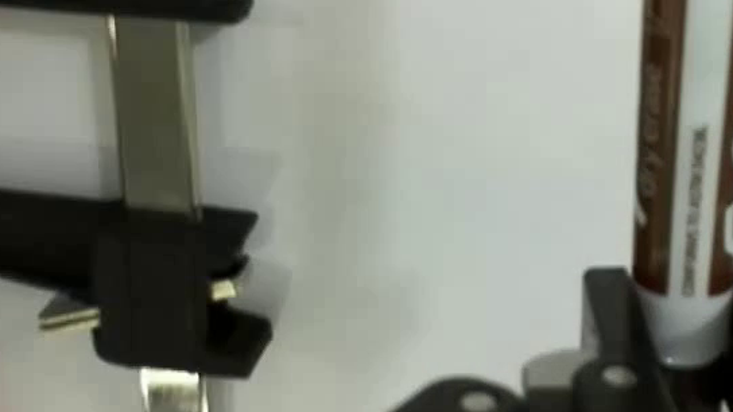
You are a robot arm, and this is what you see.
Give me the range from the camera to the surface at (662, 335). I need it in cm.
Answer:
14.5 cm from the camera.
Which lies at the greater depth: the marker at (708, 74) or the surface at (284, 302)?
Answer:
The more distant is the surface at (284, 302).
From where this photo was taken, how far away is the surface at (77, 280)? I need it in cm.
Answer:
25.5 cm.
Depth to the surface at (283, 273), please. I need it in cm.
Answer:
Around 26.7 cm.
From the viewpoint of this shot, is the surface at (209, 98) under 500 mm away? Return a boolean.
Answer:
true
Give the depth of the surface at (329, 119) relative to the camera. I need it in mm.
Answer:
About 246 mm.
